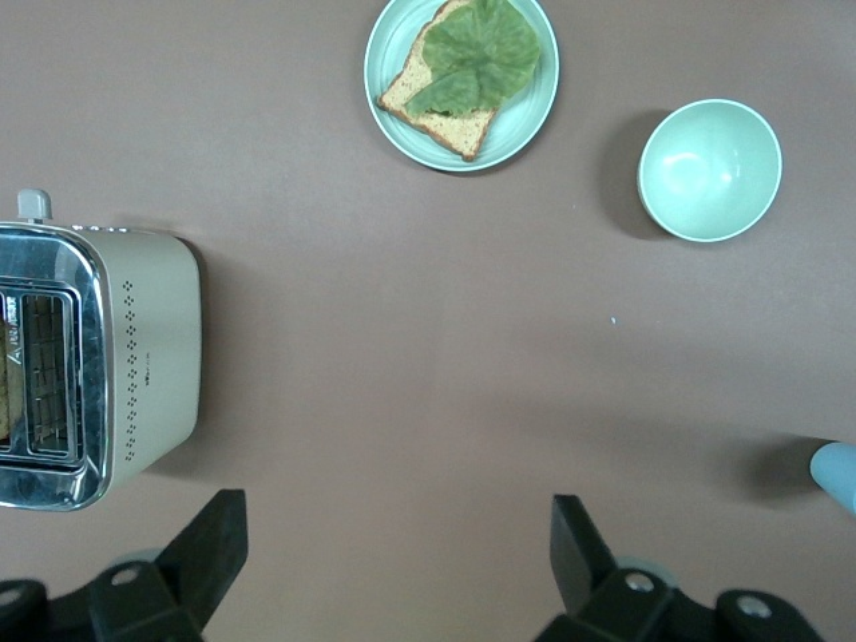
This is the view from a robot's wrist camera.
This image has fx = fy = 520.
[request] How far is it from the fingertips to the toaster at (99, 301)? Reply in plain English.
[reply] The fingertips are 37.9 centimeters from the toaster.
